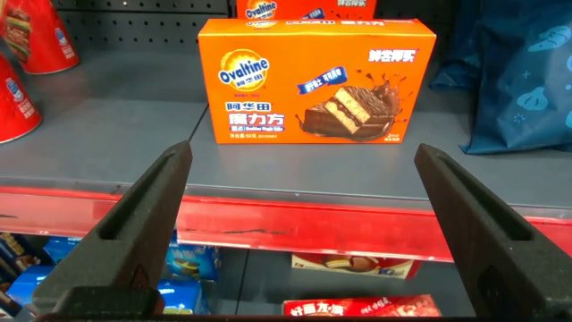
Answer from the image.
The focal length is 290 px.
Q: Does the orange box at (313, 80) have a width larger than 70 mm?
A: yes
